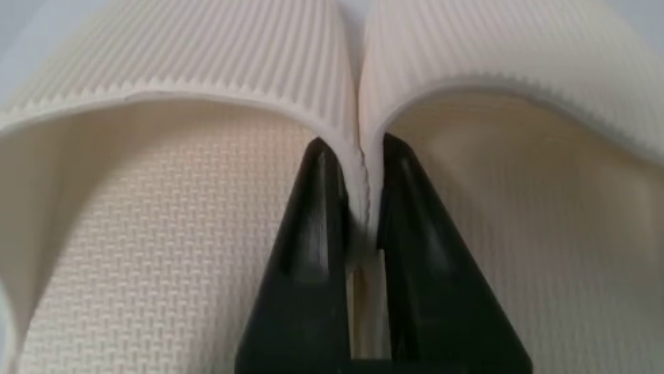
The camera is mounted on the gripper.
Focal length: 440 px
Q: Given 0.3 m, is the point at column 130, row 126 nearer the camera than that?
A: Yes.
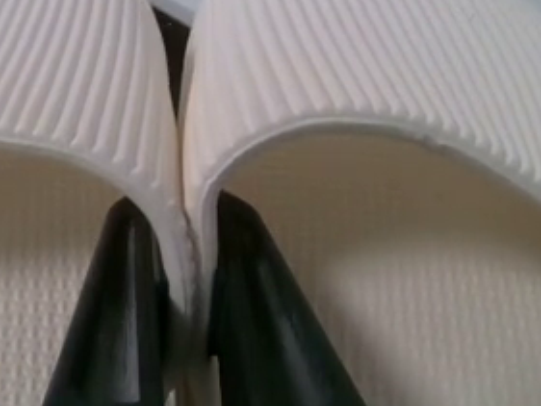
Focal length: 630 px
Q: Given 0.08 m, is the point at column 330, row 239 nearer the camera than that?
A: No.
